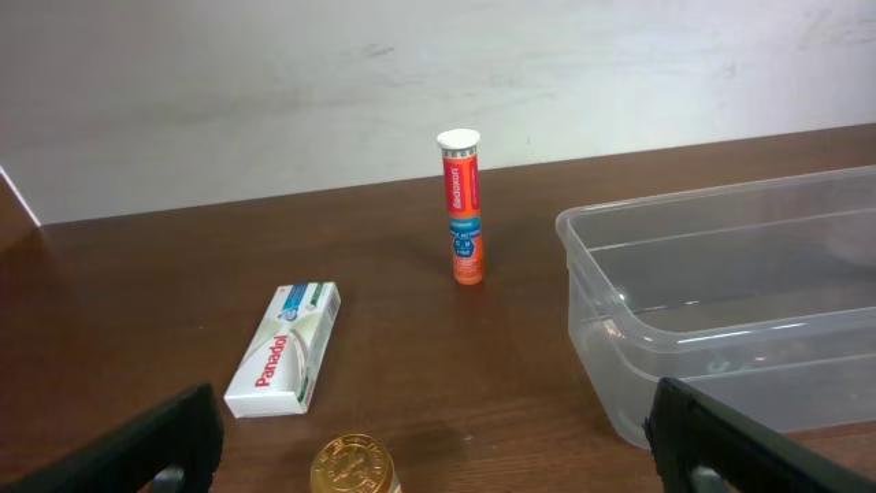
Operator: Scanning upward from the bottom edge of the image, which of the white cap at x=457, y=138 or the gold-lidded jar do you hit last?
Robot: The white cap.
Operator: Measuring sideways from the white Panadol box at x=275, y=377, which edge of the frame, left or right, could a ruler reach in the shortest distance?
Robot: Left.
